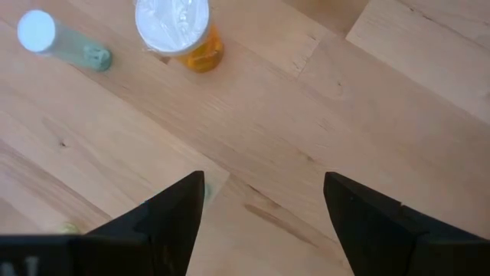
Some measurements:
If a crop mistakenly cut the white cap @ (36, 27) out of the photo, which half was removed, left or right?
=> left
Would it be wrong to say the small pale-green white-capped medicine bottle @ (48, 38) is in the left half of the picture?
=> no
